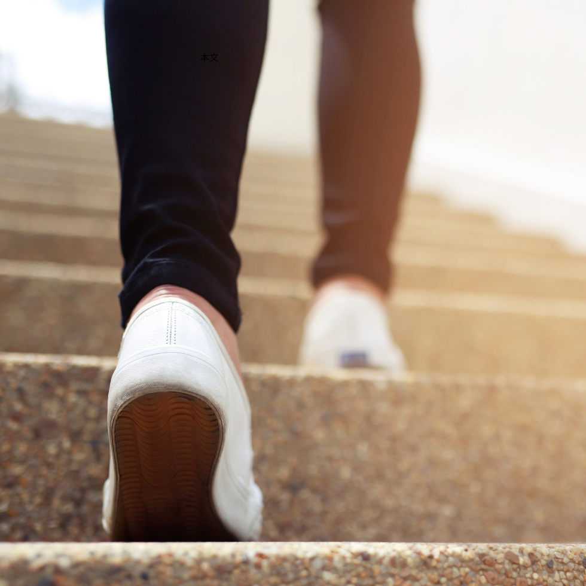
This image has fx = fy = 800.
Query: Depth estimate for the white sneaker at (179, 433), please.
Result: Approximately 50.8 centimeters.
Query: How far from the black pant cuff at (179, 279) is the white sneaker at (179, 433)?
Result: Approximately 10.7 centimeters.
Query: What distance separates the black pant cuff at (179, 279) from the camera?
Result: Approximately 54.9 centimeters.
